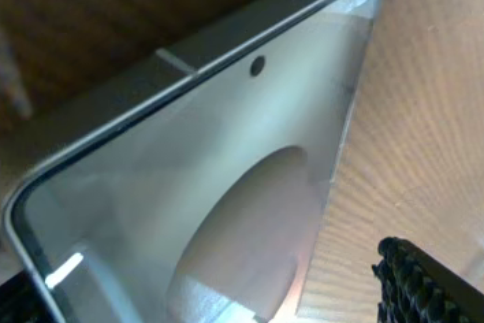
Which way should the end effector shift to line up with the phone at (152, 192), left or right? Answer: Looks like left.
